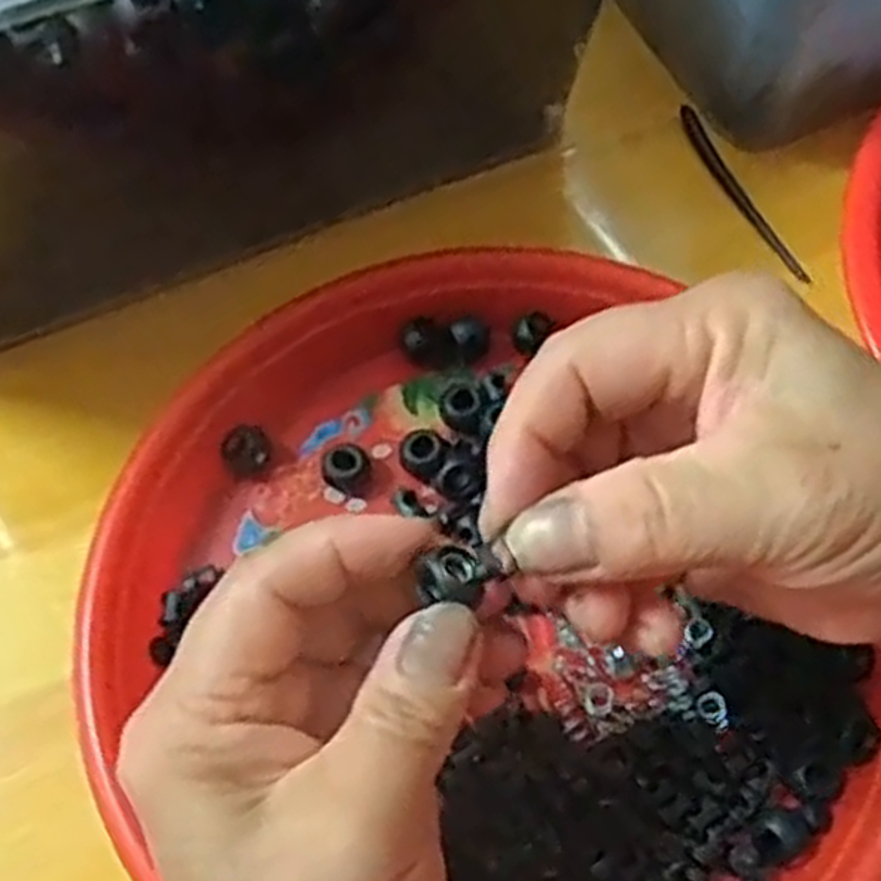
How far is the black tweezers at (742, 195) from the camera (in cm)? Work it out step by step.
Edge pixels: (680, 105), (803, 284)
True span across the view ≈ 7.9 cm
Span in the image = √((803 − 680)² + (284 − 105)²) = 217 px
Focal length ≈ 1110 px
Depth = focal length × true span ÷ span in the image = 1110 × 7.9 ÷ 217 = 40.4 cm
